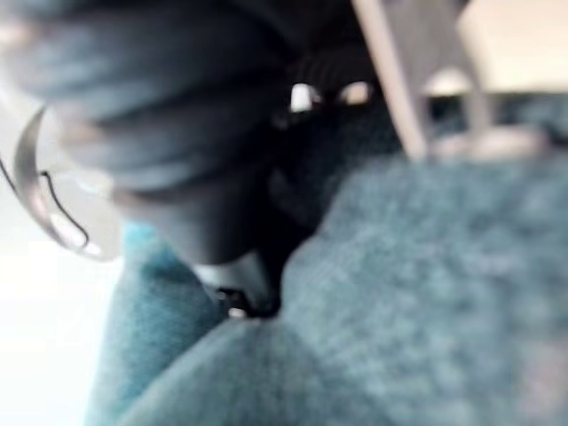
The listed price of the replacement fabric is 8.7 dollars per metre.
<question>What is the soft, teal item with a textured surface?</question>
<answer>A piece of fabric</answer>
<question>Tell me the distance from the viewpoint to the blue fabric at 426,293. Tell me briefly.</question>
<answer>The blue fabric at 426,293 sits about 2 inches away.</answer>
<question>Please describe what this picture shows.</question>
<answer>The picture is a blurry close-up of teal, textured fabric with a dark, ridged object pressed against it and metallic-looking parts near the edges.</answer>
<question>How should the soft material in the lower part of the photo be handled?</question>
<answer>It should be gripped gently by a fold, taking care not to snag or tear it.</answer>
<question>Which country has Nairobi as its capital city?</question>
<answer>Nairobi is the capital city of Kenya.</answer>
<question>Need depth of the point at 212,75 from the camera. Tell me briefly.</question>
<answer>About 2 inches from the camera.</answer>
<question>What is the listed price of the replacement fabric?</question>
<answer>8.7 dollars per metre</answer>
